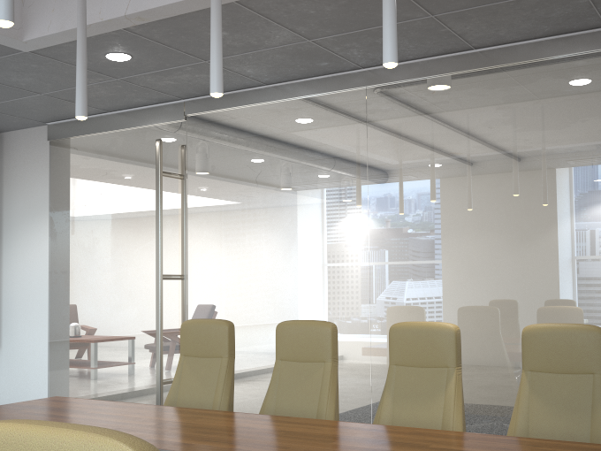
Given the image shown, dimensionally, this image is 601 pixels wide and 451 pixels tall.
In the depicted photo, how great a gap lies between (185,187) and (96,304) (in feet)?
5.55

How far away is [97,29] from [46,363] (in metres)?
4.48

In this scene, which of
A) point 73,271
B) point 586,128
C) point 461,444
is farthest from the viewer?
point 73,271

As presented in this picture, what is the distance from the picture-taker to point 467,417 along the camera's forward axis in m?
6.20

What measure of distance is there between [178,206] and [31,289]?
2.35 m

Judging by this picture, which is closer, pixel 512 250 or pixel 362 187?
pixel 512 250

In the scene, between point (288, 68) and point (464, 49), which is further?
point (288, 68)

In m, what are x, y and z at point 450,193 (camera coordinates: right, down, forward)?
(1.22, -0.26, 6.39)

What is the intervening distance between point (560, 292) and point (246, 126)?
3288 millimetres

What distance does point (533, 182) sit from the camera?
238 inches

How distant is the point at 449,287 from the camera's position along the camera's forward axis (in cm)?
635

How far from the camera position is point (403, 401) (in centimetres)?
453

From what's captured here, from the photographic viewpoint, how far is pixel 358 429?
3.95 m

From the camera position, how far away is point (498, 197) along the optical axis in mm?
6181

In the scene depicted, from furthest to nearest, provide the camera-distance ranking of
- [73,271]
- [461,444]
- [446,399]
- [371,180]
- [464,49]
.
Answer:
[73,271], [371,180], [464,49], [446,399], [461,444]

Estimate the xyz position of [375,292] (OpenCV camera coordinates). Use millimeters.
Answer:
(638, 571, 6683)

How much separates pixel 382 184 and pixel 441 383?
8.48 ft

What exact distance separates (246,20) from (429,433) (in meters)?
3.20

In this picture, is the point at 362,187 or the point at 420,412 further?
the point at 362,187

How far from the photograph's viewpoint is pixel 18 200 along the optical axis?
917cm

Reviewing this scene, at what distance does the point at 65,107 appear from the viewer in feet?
26.7

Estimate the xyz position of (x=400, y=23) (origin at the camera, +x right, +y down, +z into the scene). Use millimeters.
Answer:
(722, -1453, 5675)

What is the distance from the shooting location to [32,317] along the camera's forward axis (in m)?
8.92
